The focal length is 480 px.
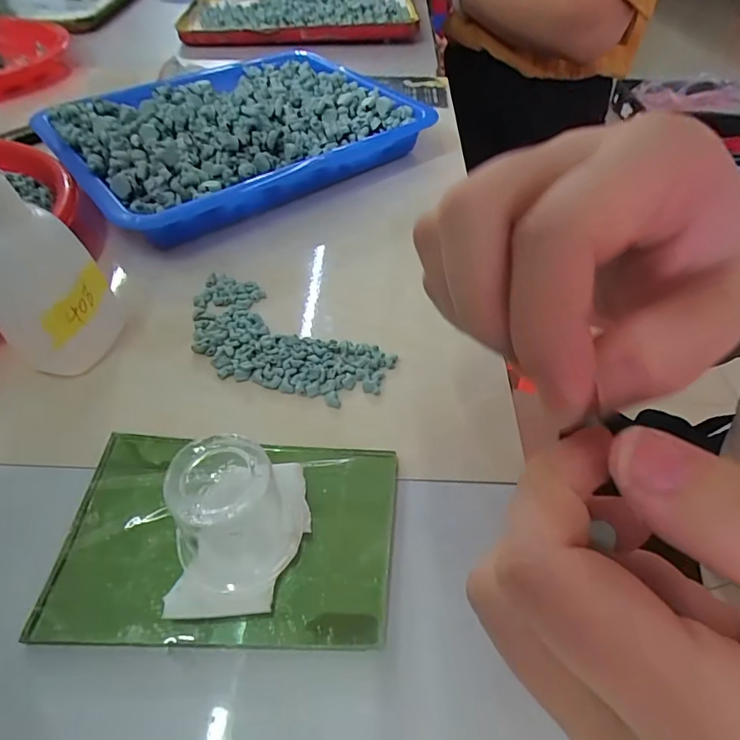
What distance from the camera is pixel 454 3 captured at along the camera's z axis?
645 mm

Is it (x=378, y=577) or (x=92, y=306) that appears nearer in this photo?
(x=378, y=577)

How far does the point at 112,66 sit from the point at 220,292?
44.9 centimetres

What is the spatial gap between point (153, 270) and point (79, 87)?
0.305 meters

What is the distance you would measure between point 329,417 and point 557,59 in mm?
649

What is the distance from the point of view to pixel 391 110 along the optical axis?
1.037 feet

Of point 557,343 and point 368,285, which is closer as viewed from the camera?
point 557,343

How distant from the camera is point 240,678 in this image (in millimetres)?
132

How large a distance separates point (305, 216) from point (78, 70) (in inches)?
12.16

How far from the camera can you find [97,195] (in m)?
0.246

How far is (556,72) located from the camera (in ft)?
2.130

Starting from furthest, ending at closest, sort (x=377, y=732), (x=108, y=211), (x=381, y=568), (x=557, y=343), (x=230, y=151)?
1. (x=230, y=151)
2. (x=108, y=211)
3. (x=381, y=568)
4. (x=377, y=732)
5. (x=557, y=343)

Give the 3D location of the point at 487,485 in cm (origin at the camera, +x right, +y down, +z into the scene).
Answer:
(4.2, 4.2, 17.1)

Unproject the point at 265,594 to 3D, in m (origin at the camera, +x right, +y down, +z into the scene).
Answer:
(-0.031, 0.066, 0.140)

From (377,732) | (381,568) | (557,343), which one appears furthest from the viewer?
(381,568)

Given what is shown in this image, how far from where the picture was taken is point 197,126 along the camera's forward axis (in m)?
0.294

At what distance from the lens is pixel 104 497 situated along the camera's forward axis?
16.1cm

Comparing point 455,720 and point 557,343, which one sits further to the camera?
point 455,720

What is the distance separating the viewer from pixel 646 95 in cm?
230.8

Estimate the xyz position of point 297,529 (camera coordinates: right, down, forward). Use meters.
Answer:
(-0.023, 0.051, 0.153)

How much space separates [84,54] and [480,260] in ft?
1.853

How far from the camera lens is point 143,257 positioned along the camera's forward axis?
25.1cm

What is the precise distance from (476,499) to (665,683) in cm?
9.4
